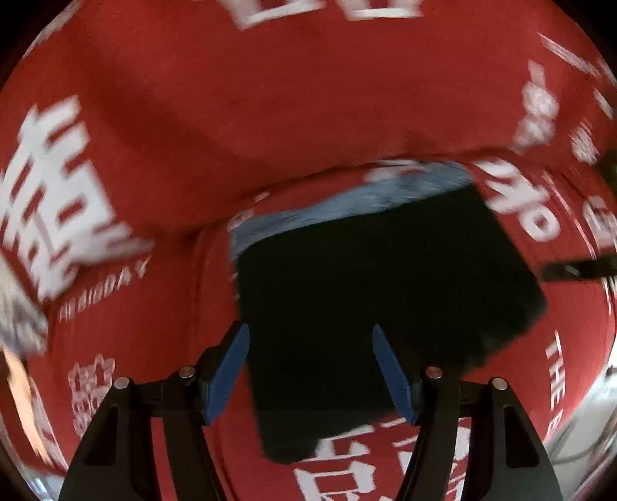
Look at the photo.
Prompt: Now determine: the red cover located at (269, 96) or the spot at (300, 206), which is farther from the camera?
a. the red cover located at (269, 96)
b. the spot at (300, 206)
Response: b.

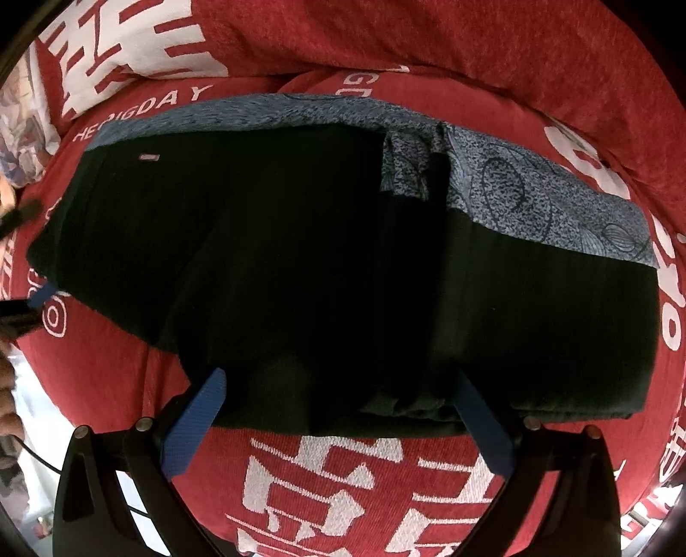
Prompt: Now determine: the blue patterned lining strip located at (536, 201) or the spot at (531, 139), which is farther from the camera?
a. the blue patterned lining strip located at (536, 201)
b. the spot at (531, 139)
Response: b.

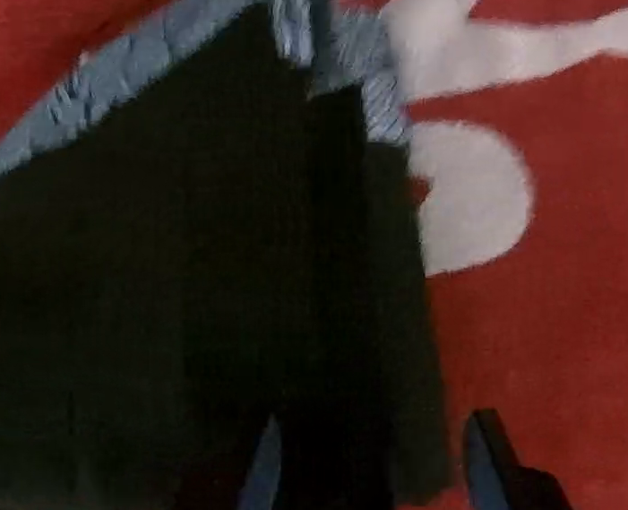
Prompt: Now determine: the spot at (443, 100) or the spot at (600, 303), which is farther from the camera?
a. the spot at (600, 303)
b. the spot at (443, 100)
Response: b.

